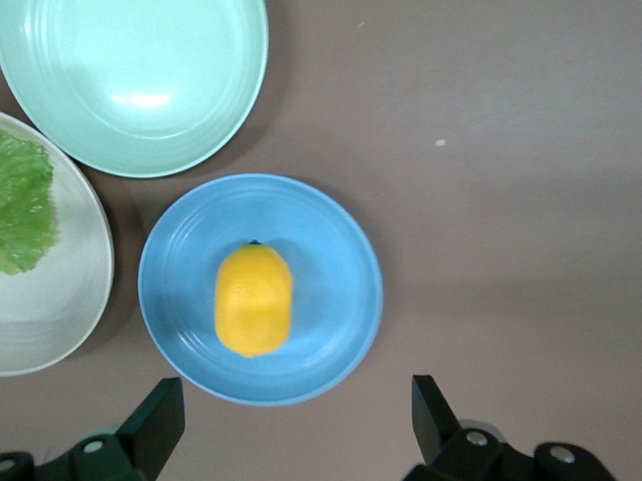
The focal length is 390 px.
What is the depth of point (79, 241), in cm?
32.1
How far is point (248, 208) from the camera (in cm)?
30.4
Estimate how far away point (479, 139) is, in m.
0.299
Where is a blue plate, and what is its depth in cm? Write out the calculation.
Location: (233, 210)
Edges: (139, 290), (381, 290)
Span in pixels = 381 − 139 = 242 px
Real span ≈ 19.2 cm
Distance from the camera = focal length × real span ÷ span in pixels = 390 × 19.2 ÷ 242 = 30.9 cm
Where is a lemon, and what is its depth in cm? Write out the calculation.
Location: (253, 295)
Edges: (253, 241), (253, 356)
Span in pixels = 356 − 241 = 115 px
Real span ≈ 8.4 cm
Distance from the camera = focal length × real span ÷ span in pixels = 390 × 8.4 ÷ 115 = 28.5 cm
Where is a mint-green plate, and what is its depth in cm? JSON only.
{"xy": [138, 85], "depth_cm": 29.5}
